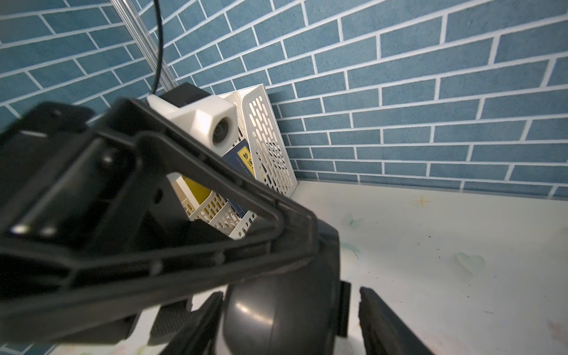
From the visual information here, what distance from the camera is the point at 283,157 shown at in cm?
52.7

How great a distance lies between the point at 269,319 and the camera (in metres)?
0.067

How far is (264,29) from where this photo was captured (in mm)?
420

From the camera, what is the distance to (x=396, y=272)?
33.7 cm

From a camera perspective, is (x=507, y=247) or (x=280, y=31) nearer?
(x=507, y=247)

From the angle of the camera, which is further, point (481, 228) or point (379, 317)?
point (481, 228)

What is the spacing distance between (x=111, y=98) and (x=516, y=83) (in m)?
0.884

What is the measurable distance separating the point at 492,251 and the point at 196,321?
0.441 meters

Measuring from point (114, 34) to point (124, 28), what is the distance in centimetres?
3.3

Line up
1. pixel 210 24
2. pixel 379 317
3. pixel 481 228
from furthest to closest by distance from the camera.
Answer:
pixel 210 24 → pixel 481 228 → pixel 379 317

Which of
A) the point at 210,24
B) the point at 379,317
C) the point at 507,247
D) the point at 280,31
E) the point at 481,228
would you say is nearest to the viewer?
the point at 379,317

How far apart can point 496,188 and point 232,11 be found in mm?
646

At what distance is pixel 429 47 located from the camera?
31.9 cm

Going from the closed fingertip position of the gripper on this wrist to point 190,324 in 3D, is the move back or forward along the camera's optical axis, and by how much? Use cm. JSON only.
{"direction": "back", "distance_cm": 2.3}

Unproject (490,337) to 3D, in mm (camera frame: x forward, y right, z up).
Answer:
(248, 255, -179)

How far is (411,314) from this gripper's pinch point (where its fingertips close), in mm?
293

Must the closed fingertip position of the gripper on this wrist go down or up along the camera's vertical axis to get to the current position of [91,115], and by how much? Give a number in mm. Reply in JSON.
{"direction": "up", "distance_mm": 78}

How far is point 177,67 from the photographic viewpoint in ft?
1.978

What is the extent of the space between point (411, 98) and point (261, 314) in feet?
1.425

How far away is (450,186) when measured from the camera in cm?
44.3

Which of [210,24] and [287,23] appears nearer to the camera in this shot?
[287,23]

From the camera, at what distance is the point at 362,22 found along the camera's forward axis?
338 mm

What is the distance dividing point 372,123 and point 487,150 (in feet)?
0.683

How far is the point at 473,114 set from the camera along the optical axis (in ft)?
1.136

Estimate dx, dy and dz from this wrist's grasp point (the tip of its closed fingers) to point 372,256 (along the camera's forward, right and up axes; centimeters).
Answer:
(27.7, 15.9, -7.4)

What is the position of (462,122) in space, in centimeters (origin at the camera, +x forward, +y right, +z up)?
(36.1, 31.9, 10.4)

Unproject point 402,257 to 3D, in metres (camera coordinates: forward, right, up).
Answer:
(0.353, 0.205, -0.121)
